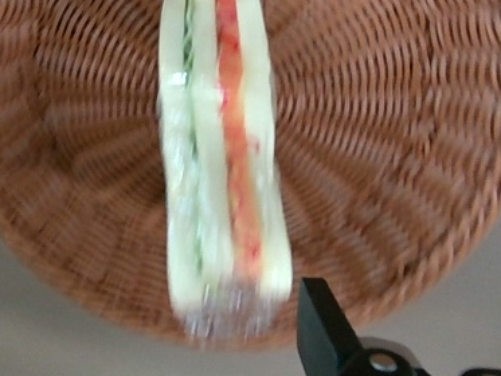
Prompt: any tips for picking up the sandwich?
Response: Grip it gently, since the bread is soft and squashes easily.

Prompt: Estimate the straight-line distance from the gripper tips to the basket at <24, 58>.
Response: The basket at <24, 58> is 17.2 cm away.

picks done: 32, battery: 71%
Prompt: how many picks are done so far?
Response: 32 picks are done so far.

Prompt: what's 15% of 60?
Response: it's 9

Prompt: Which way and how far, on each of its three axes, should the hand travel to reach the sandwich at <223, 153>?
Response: 2.7 cm to the right, 2.8 cm up and 5.9 cm forward in the gripper frame.

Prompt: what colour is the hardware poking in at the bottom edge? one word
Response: Black

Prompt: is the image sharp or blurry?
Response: blurry, looks like motion blur

